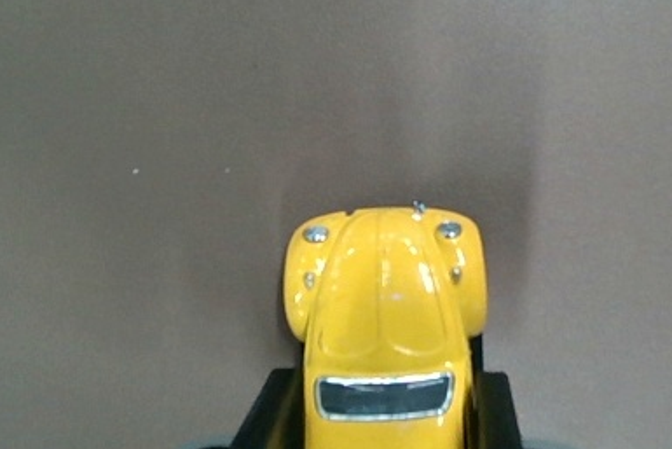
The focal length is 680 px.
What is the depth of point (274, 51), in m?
0.168
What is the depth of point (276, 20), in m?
0.168
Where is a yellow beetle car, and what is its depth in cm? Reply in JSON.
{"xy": [384, 282], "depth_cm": 14.4}
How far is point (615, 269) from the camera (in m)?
0.176
